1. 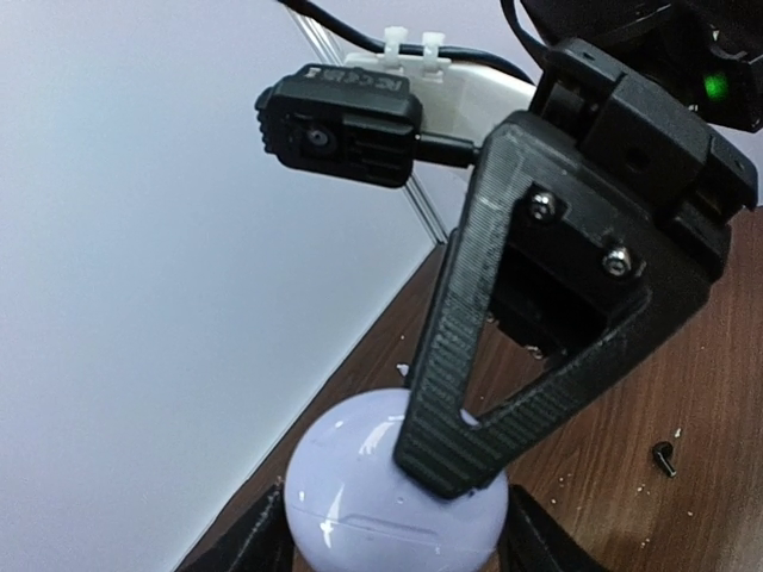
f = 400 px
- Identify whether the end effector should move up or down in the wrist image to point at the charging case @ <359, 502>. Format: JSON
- {"answer": "up"}
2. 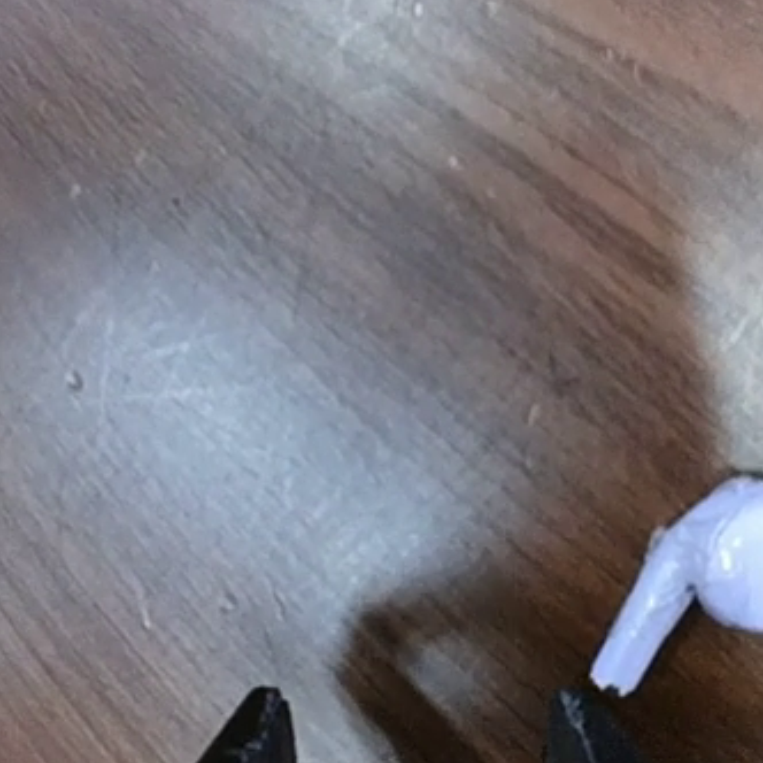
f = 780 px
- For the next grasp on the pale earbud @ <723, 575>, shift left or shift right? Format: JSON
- {"answer": "right"}
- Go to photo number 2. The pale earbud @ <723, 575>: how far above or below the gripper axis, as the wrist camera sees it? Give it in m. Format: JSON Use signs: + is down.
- {"down_m": -0.026}
